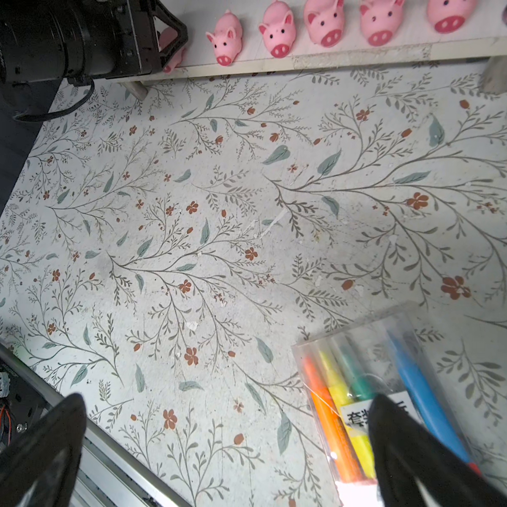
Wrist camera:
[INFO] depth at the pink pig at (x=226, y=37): 30 centimeters
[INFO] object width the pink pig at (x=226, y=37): 4 centimeters
